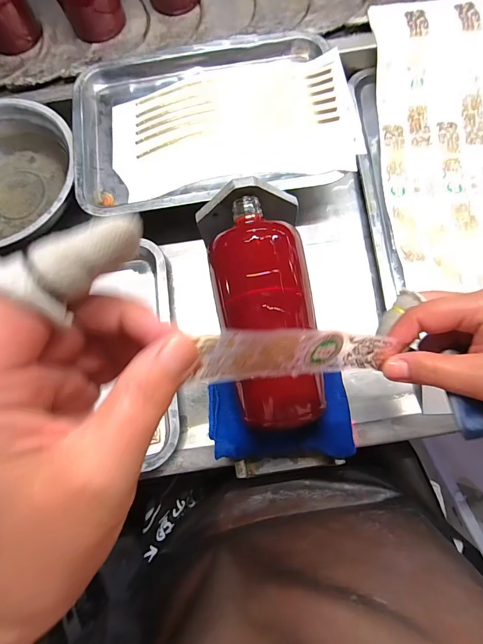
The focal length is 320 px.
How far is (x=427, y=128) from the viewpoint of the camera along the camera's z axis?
415 millimetres

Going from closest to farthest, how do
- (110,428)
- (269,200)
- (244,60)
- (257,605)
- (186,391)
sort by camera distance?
(110,428) < (257,605) < (269,200) < (186,391) < (244,60)

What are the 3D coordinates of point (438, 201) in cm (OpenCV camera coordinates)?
(24.1, -14.6, 39.4)

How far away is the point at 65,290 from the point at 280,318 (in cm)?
17.5

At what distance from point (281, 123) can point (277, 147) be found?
0.029 meters

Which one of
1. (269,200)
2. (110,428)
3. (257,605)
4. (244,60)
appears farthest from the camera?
(244,60)

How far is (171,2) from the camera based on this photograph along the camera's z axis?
1.477 ft

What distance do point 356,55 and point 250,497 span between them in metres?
0.564

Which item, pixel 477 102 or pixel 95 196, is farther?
pixel 477 102

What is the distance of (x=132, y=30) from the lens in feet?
1.497

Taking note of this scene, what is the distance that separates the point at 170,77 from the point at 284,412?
0.420 m

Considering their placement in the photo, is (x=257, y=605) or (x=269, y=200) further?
(x=269, y=200)

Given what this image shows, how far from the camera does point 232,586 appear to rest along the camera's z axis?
220 millimetres

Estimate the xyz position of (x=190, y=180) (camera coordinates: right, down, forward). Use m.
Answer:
(-0.059, -0.165, 0.376)

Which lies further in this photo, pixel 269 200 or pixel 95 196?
pixel 95 196

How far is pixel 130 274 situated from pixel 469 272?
39.4 cm

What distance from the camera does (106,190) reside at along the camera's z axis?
37.4 centimetres

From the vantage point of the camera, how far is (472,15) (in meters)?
0.408

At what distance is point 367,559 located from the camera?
23.7 cm

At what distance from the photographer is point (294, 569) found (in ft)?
0.770

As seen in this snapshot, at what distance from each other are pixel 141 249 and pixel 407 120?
0.379 meters

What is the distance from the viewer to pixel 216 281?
271 mm

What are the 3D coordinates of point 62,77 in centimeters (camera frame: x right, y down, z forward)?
(-24.5, -33.5, 44.3)
